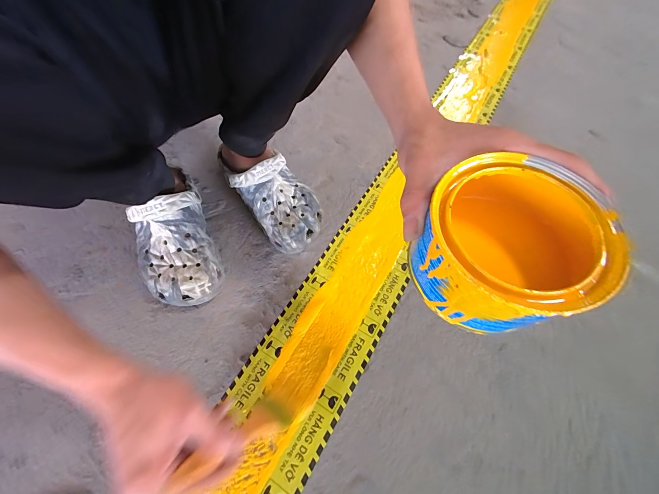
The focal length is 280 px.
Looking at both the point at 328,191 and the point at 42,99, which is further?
the point at 328,191

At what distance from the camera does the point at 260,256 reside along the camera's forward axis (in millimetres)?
461

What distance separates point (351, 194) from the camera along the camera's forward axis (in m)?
0.53

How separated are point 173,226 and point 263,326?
0.624 ft

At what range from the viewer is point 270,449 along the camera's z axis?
33.4 cm

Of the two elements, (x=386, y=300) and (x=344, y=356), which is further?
(x=386, y=300)

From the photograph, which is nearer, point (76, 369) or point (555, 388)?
point (76, 369)

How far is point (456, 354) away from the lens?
388 millimetres

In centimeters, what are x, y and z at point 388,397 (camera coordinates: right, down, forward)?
(7.6, 19.3, 36.3)

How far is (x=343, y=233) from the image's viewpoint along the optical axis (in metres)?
0.48

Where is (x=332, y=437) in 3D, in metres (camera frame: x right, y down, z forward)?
(0.004, 0.230, 0.340)

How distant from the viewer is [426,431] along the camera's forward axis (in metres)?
0.34

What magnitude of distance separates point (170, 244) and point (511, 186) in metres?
0.41

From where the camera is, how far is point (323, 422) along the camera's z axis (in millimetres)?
348

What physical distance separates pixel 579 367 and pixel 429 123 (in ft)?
1.34

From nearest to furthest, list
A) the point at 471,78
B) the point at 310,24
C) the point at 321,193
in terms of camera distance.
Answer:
the point at 310,24, the point at 321,193, the point at 471,78

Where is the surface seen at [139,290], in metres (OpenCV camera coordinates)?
(-0.288, 0.066, 0.426)

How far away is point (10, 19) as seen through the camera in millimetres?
146

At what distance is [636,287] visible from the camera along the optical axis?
41.6cm

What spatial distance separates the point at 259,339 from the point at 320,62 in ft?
1.12

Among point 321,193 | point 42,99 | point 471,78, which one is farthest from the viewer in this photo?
point 471,78

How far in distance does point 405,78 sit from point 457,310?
201 millimetres

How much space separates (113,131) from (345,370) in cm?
37.2
